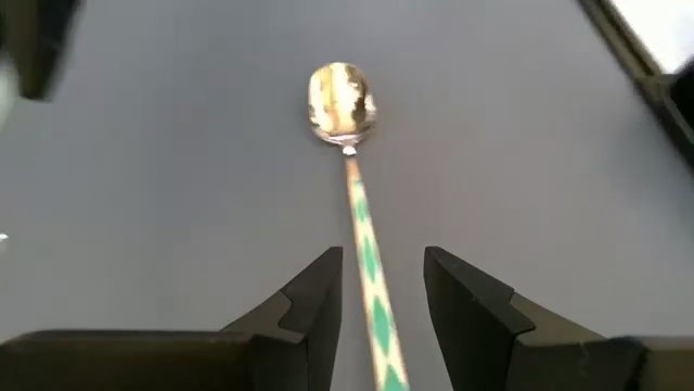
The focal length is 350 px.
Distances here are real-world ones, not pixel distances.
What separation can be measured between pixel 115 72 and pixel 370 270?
0.715 ft

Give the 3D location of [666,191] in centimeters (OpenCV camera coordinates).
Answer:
(15.7, -0.4, 17.3)

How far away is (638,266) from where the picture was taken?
156mm

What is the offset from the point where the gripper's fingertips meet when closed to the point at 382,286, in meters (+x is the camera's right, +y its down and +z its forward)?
(0.004, 0.019, 0.046)

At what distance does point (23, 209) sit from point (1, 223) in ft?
0.037

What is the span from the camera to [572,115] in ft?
0.646

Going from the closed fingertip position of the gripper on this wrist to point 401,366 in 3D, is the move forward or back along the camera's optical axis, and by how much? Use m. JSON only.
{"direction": "forward", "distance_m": 0.031}

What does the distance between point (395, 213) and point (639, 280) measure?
0.111 meters

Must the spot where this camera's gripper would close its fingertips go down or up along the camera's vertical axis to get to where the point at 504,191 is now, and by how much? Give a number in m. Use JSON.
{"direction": "up", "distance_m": 0.023}

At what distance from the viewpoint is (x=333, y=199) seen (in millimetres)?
180

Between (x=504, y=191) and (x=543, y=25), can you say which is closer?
(x=504, y=191)

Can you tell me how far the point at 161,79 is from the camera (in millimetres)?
228

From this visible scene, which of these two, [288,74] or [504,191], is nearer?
[504,191]

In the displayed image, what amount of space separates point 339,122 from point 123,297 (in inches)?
5.32

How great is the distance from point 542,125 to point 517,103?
20 millimetres

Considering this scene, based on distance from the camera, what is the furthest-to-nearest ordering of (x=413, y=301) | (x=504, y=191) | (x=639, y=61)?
(x=639, y=61)
(x=504, y=191)
(x=413, y=301)

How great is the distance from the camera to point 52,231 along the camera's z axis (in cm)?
17.9

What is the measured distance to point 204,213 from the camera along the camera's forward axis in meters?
0.179

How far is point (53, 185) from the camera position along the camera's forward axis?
0.633 feet

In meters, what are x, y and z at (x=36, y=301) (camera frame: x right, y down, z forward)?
(-0.147, 0.048, 0.162)

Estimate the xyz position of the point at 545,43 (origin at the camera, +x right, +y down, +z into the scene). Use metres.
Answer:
(0.127, -0.101, 0.226)

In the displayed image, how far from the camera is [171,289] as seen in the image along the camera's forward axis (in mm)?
162

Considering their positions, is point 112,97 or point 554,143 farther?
point 112,97

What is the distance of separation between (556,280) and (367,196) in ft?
0.311

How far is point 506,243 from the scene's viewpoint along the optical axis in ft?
0.538

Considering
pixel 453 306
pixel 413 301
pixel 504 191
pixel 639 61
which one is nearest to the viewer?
pixel 453 306

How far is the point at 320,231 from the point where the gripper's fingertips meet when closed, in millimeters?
67
